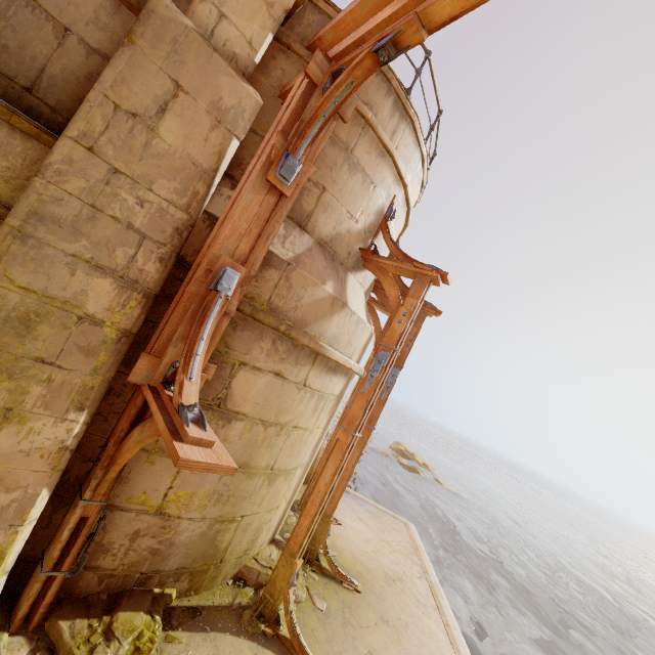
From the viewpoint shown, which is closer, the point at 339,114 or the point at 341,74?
the point at 341,74

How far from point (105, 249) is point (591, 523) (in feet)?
363

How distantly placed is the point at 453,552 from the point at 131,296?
19814 mm

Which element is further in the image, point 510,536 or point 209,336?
point 510,536

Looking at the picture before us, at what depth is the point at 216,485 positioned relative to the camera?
373 cm

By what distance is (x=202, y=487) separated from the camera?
362 centimetres

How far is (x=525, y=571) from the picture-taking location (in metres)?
19.2

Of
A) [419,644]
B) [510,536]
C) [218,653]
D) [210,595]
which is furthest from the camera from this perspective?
[510,536]

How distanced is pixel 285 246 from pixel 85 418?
2.51 metres

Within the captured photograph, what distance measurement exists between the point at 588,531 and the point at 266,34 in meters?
82.2

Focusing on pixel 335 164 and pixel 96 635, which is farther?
pixel 335 164

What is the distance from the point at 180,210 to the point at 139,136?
0.62 meters

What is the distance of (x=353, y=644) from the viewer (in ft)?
14.4

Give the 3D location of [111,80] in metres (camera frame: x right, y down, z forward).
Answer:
(-1.70, -1.94, 2.57)

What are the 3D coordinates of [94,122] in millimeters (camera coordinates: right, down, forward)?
(-1801, -1587, 2533)

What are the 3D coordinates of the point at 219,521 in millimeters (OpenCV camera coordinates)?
(-1281, 2302, 3887)

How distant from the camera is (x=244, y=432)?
3.80m

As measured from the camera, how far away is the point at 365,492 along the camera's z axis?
18922mm

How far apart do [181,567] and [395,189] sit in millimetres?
5780

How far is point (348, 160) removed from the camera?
14.3ft

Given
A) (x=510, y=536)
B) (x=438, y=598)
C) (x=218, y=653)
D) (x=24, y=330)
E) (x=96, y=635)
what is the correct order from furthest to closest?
1. (x=510, y=536)
2. (x=438, y=598)
3. (x=218, y=653)
4. (x=96, y=635)
5. (x=24, y=330)

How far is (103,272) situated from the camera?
8.77ft

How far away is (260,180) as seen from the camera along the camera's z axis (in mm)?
2893
